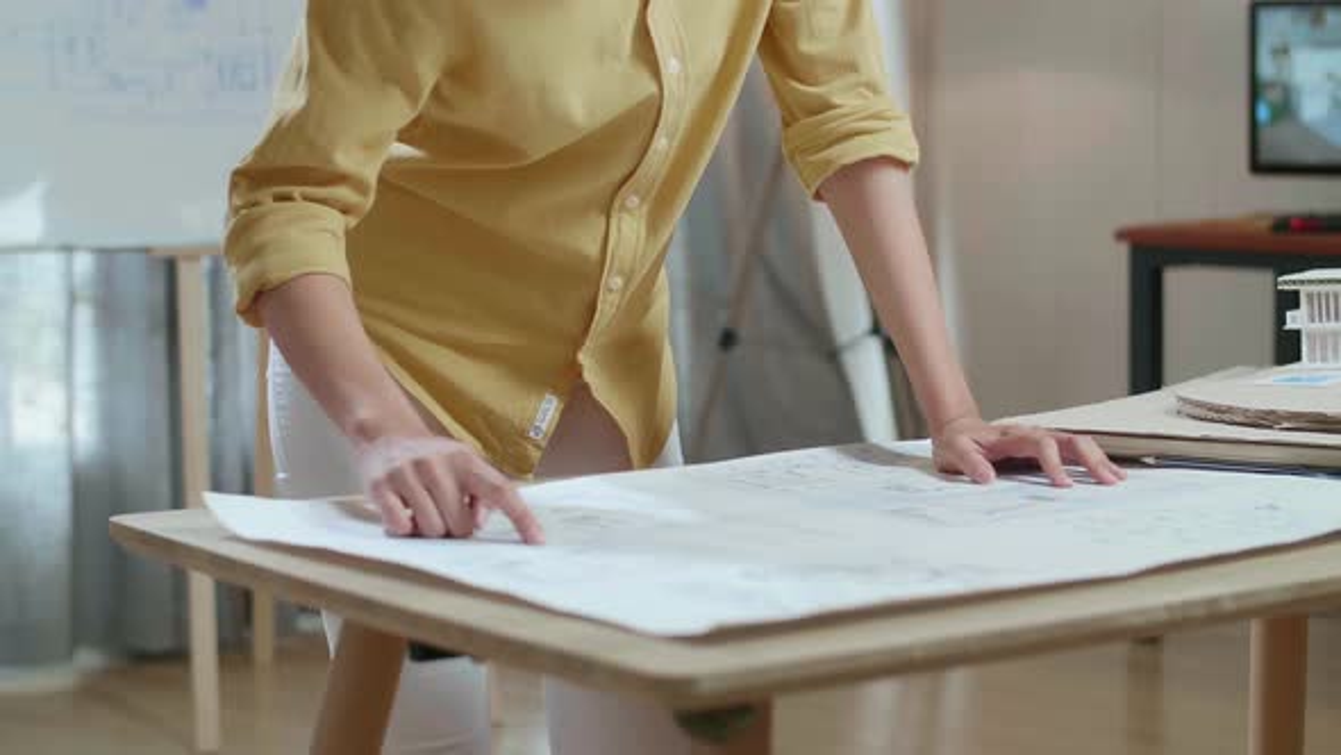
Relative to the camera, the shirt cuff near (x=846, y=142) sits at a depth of 3.11 metres.
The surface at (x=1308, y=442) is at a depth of 2.76 metres.
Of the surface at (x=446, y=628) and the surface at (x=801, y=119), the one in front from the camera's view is the surface at (x=446, y=628).
